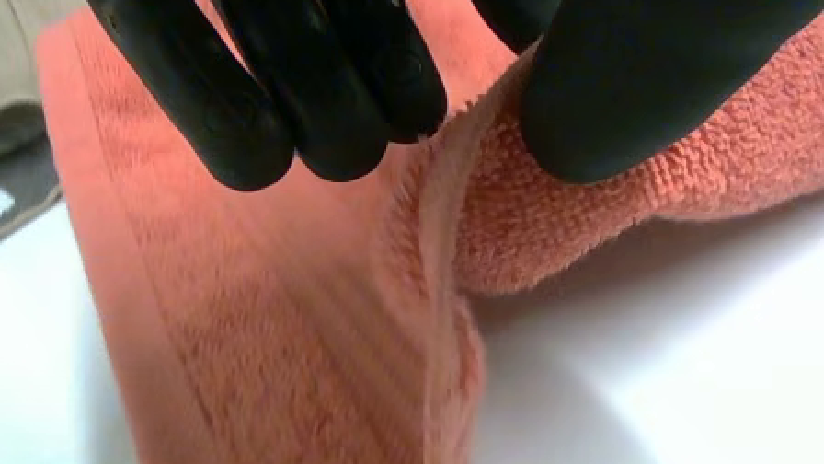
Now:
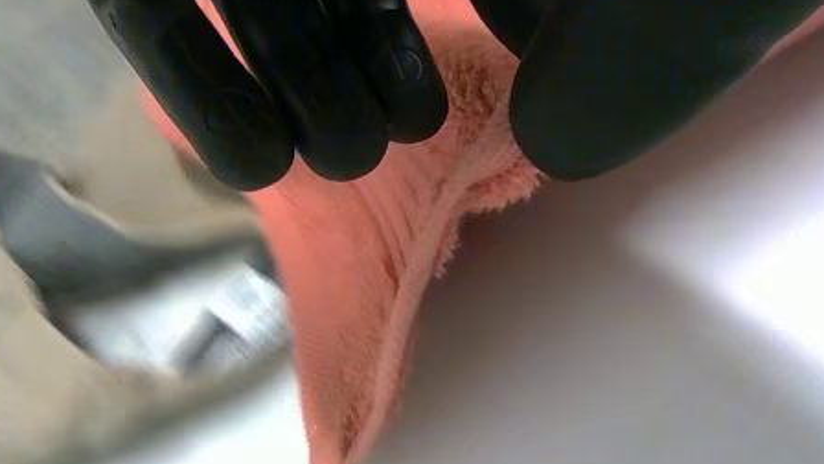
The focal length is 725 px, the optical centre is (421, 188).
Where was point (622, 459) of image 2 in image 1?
[108, 426]
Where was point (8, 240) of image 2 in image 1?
out of view
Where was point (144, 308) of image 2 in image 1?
out of view
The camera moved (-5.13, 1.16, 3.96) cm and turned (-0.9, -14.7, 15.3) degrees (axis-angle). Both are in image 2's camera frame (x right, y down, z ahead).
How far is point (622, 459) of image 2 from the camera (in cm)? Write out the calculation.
Match in image 1: (108, 426)
Lens distortion: small
Corrected for the turn = (108, 426) rotated by (0.9, 14.7, -15.3) degrees = (375, 445)
Disparity in x = 375 − 622 = -247 px
Pixels from centre = 375 − 421 = -46 px
Depth = (focal length × move right − pixels from centre × move ahead) ÷ disparity = (725 × (-5.13) − (-46) × 3.96) ÷ (-247) = (-3719.25 − (-182.16)) ÷ (-247) = -3537.09 ÷ (-247) = 14.3 cm
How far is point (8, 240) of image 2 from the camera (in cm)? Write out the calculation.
Match in image 1: out of view, so can't triangulate
Depth by eye ≈ 27.1 cm
